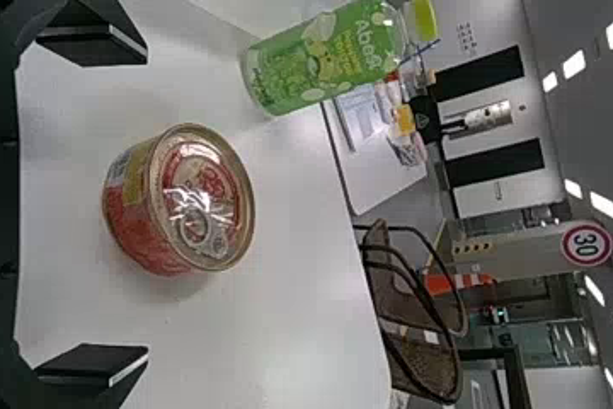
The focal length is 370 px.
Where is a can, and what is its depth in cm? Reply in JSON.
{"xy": [179, 208], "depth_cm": 17.2}
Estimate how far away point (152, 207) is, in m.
0.158
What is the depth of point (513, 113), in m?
7.007
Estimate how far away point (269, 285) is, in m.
0.273
